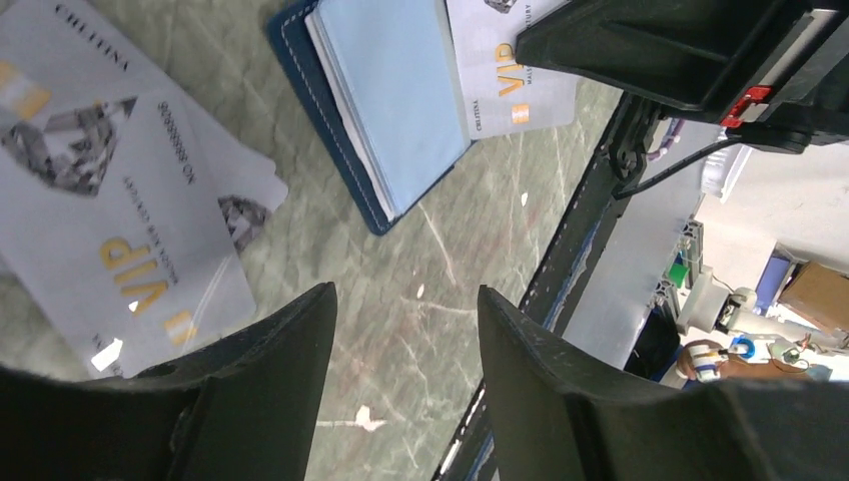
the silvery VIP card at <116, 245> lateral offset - 85 mm left.
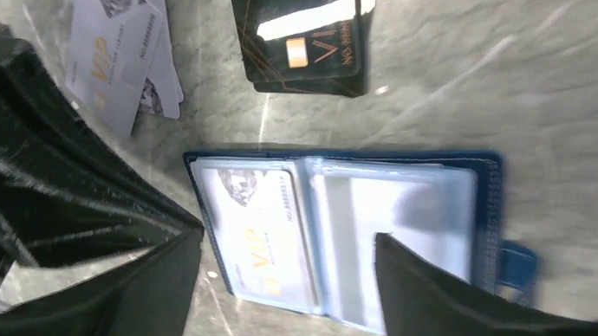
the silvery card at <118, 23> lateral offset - 88 mm left.
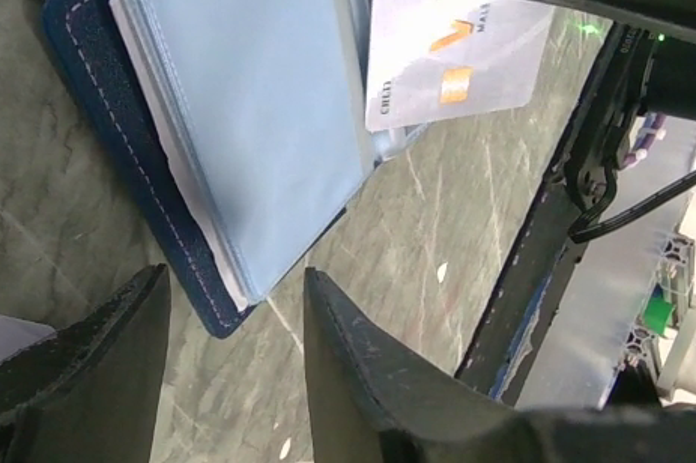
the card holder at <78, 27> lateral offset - 27 mm left.
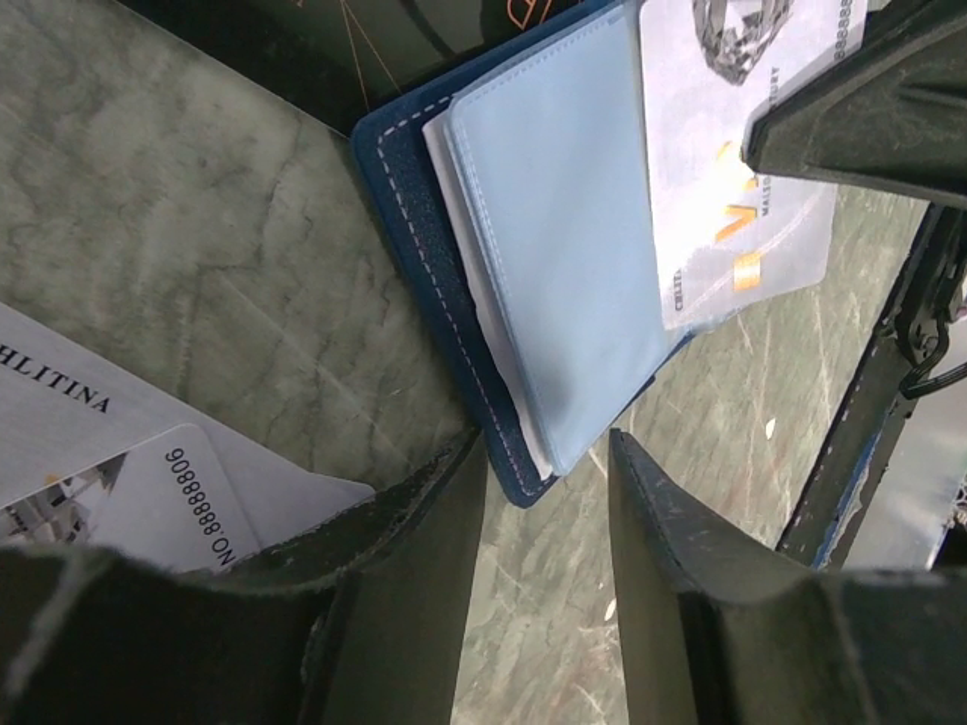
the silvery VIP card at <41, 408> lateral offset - 66 mm left.
